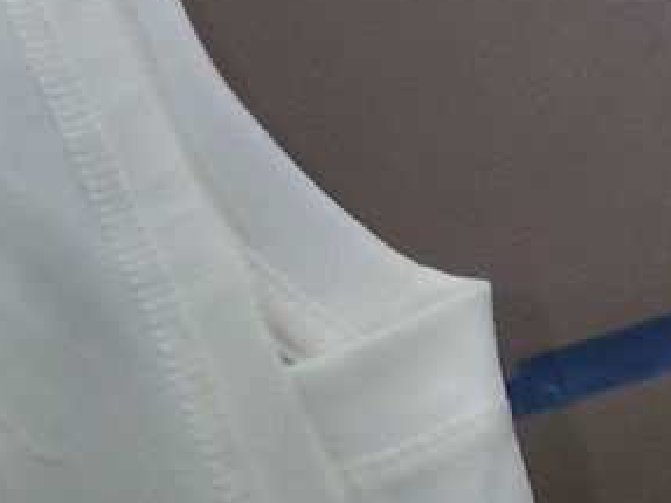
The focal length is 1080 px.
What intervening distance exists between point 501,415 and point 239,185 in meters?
0.071

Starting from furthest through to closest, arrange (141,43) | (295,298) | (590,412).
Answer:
(141,43) > (295,298) > (590,412)

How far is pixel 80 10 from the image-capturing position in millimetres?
233

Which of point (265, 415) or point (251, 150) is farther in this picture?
point (251, 150)

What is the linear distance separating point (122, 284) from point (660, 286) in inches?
3.95

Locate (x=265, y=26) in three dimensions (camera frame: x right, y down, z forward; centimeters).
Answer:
(-1.4, -4.6, 22.7)

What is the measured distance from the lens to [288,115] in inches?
8.62

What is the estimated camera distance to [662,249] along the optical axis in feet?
0.615

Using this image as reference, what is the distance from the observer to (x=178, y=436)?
19.6 centimetres

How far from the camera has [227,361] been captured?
0.653ft

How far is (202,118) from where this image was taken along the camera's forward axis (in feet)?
0.726

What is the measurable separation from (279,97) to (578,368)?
83 millimetres

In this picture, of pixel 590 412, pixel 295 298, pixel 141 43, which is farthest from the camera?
pixel 141 43

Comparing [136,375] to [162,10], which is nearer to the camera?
[136,375]

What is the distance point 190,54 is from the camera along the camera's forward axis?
22.5cm

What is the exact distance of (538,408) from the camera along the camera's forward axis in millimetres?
183

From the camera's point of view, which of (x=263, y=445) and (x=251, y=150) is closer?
(x=263, y=445)

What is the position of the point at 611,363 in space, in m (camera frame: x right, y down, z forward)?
(0.047, 0.019, 0.182)

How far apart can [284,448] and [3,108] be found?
0.310 ft

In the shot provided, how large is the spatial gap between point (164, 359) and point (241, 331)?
0.015 meters

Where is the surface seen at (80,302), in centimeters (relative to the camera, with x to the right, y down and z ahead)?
(-4.8, 1.0, 21.3)

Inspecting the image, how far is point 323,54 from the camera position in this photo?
221 millimetres
